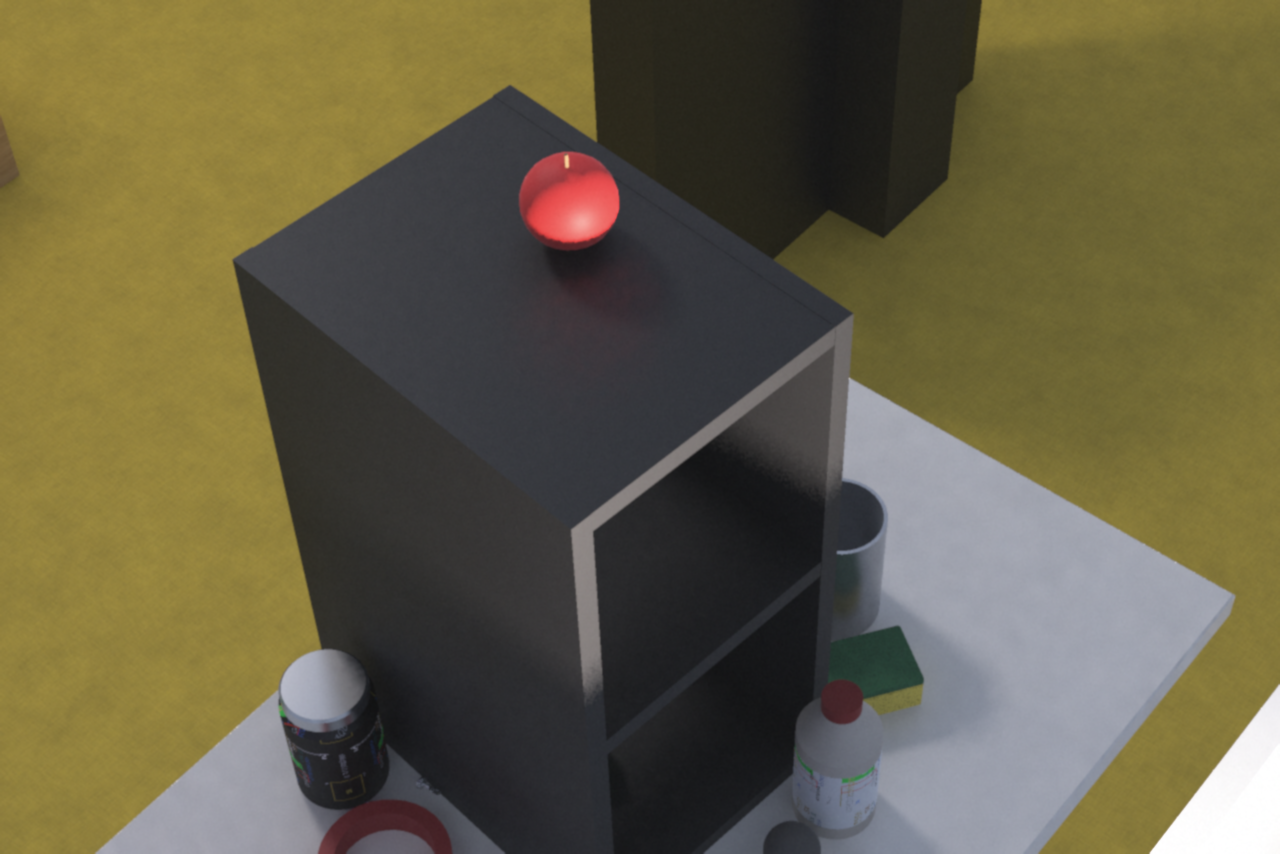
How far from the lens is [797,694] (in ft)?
5.404

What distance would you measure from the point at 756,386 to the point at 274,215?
193.3 cm

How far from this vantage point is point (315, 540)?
61.75 inches

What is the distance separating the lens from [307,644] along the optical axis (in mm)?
2618

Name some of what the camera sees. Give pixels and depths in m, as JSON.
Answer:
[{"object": "bottle", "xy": [837, 762], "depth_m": 1.572}]

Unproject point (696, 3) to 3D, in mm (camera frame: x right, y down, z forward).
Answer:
(66, -493, 2542)

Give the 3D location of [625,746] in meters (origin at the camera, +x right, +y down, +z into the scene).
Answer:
(-0.011, 0.247, 1.687)

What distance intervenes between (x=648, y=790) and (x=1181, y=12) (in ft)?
6.940

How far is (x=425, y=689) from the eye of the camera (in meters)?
1.572

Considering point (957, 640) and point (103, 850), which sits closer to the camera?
point (103, 850)

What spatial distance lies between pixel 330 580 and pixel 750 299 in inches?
16.79

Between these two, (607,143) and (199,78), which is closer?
(607,143)

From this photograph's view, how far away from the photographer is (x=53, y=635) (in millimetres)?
2637

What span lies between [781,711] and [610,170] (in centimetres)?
48.0

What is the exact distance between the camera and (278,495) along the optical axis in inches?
109.22

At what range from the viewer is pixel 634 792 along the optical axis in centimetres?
166.0

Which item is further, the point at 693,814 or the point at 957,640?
the point at 957,640

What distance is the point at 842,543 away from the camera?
5.877ft
